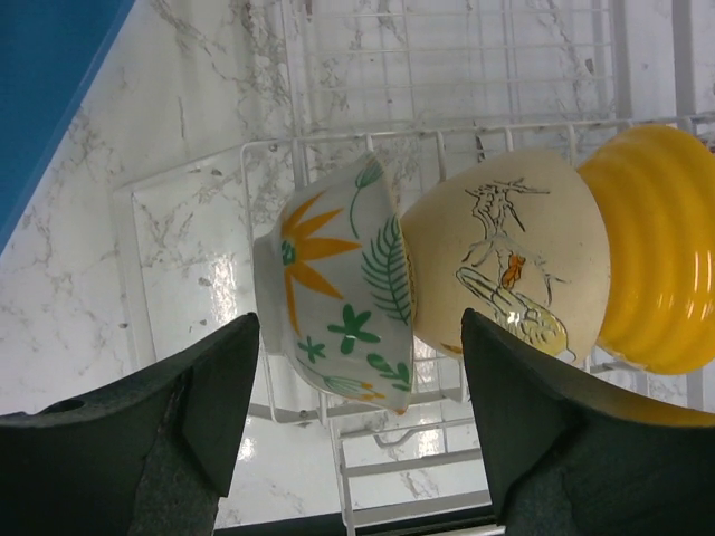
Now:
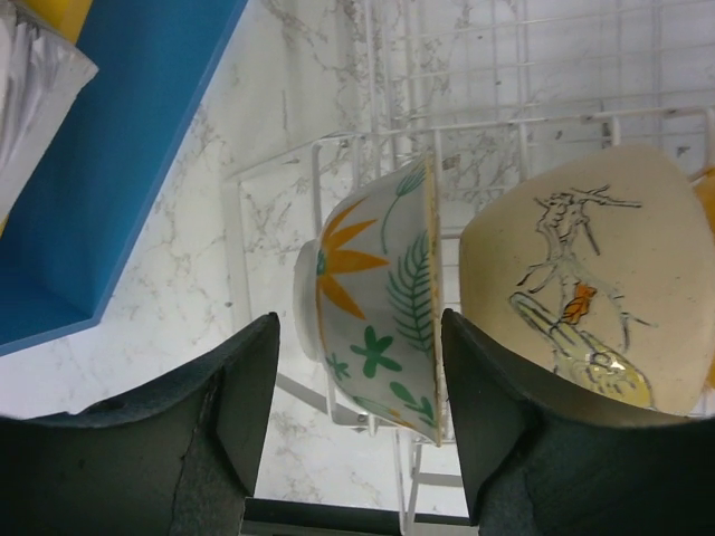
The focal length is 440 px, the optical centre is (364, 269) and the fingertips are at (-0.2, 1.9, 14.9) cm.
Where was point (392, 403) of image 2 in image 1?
[367, 376]
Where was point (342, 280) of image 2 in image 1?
[316, 265]
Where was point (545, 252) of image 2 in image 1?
[483, 232]
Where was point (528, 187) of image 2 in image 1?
[457, 181]
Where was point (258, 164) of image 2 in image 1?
[156, 173]
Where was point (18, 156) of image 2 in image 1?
out of view
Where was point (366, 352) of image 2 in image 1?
[345, 329]
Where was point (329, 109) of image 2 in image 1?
[230, 119]
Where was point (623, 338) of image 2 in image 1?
[547, 295]
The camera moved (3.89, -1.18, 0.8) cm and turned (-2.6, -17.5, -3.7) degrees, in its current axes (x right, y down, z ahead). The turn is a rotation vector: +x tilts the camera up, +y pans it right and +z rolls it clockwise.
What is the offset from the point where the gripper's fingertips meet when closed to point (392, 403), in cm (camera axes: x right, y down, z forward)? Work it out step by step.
In image 1: (367, 376)
Lens distortion: small
Corrected for the turn = (367, 376) rotated by (2.6, 17.5, 3.7) degrees = (498, 364)
Disparity in x = 498 - 392 = 106 px
Pixels from centre = 498 - 364 = 134 px
Depth = (focal length * move right - pixels from centre * move ahead) / disparity = (440 * 3.89 - 134 * 0.8) / 106 = (1711.6 - 107.2) / 106 = 1604.4 / 106 = 15.1 cm
Right of the camera = (x - centre x) * depth / focal length = (392 - 364) * 15.1 / 440 = 1.0 cm
Down from the camera = (y - centre y) * depth / focal length = (403 - 269) * 15.1 / 440 = 4.6 cm
From the fingertips = (right, down, depth) - fingertips = (1.0, 4.6, 15.1) - (-0.2, 1.9, 14.9) = (1.2, 2.7, 0.2) cm
Between the fingers? no
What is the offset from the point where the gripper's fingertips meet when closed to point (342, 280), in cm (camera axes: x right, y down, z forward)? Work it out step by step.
In image 1: (316, 265)
Lens distortion: small
Corrected for the turn = (316, 265) rotated by (2.6, 17.5, 3.7) degrees = (453, 246)
Disparity in x = 453 - 342 = 111 px
Pixels from centre = 453 - 364 = 89 px
Depth = (focal length * move right - pixels from centre * move ahead) / disparity = (440 * 3.89 - 89 * 0.8) / 111 = (1711.6 - 71.2) / 111 = 1640.4 / 111 = 14.8 cm
Right of the camera = (x - centre x) * depth / focal length = (342 - 364) * 14.8 / 440 = -0.7 cm
Down from the camera = (y - centre y) * depth / focal length = (280 - 269) * 14.8 / 440 = 0.4 cm
From the fingertips = (right, down, depth) - fingertips = (-0.7, 0.4, 14.8) - (-0.2, 1.9, 14.9) = (-0.5, -1.5, -0.1) cm
Between the fingers? maybe
